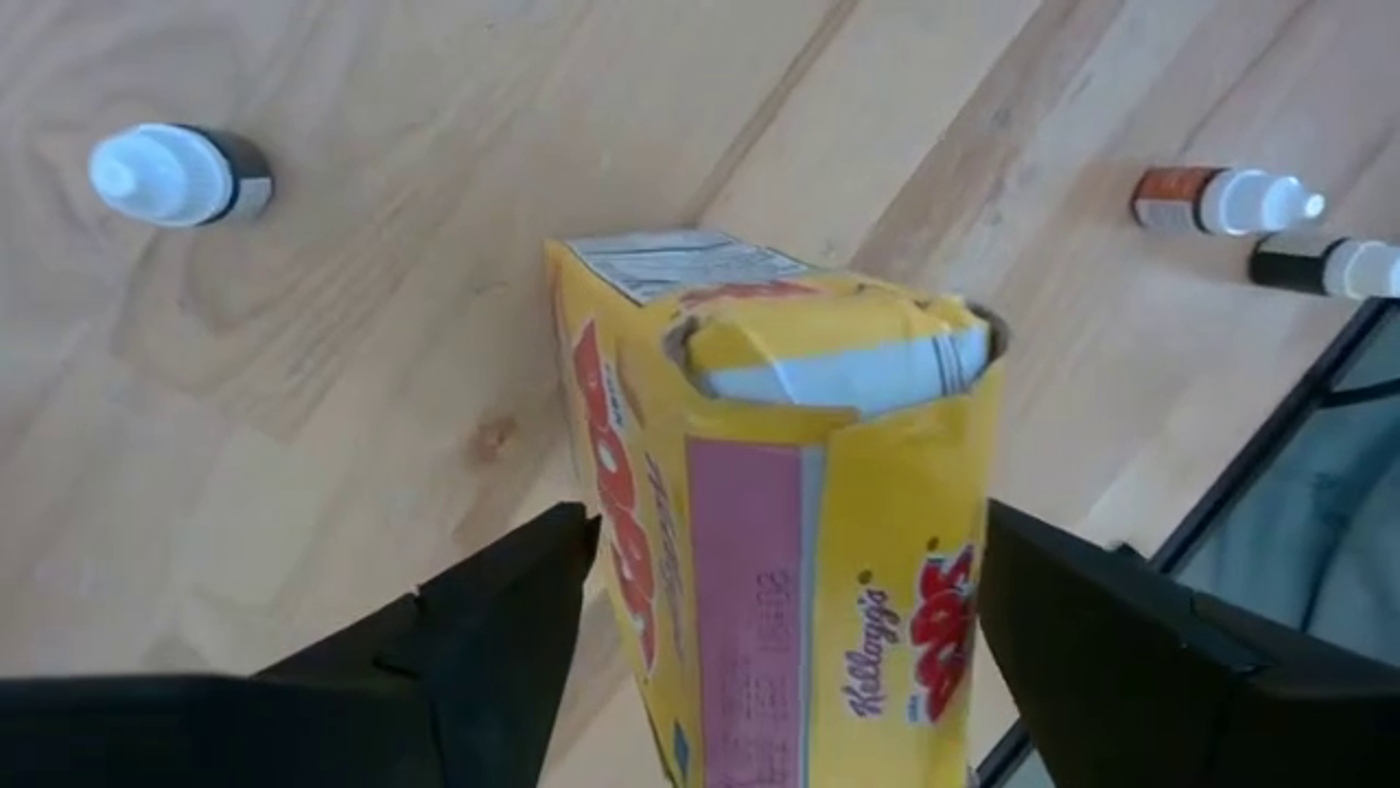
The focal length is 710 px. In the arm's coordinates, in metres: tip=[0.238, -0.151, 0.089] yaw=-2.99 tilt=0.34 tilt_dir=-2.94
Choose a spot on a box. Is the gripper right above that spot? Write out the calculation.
Box: at (784, 384)
Where the gripper would land: (771, 525)
Error right in the image ~ -0.013 m
Error up in the image ~ 0.033 m
Image right, in the arm's axes = (cos(yaw), sin(yaw)) = (cos(-2.99), sin(-2.99)) = (-0.989, -0.151)
Image up, in the arm's axes = (-sin(yaw), cos(yaw)) = (0.151, -0.989)
Move = error right * image right + error up * image up = -0.013 * (-0.989, -0.151) + 0.033 * (0.151, -0.989) = (0.018, -0.031) m
New position = tip + move = (0.238, -0.151) + (0.018, -0.031) = (0.256, -0.182) m
Length of the move = sqrt(0.018**2 + (-0.031)**2) = 0.036 m
Lined up (within 0.02 m)? 0.036 >= 0.02, so no
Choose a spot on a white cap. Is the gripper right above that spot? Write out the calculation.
White cap: at (158, 167)
Where the gripper would land: (771, 525)
Error right in the image ~ -0.089 m
Error up in the image ~ 0.054 m
Image right, in the arm's axes = (cos(yaw), sin(yaw)) = (cos(-2.99), sin(-2.99)) = (-0.989, -0.151)
Image up, in the arm's axes = (-sin(yaw), cos(yaw)) = (0.151, -0.989)
Move = error right * image right + error up * image up = -0.089 * (-0.989, -0.151) + 0.054 * (0.151, -0.989) = (0.096, -0.040) m
New position = tip + move = (0.238, -0.151) + (0.096, -0.040) = (0.334, -0.191) m
Length of the move = sqrt(0.096**2 + (-0.040)**2) = 0.104 m
Lined up (within 0.02 m)? 0.104 >= 0.02, so no
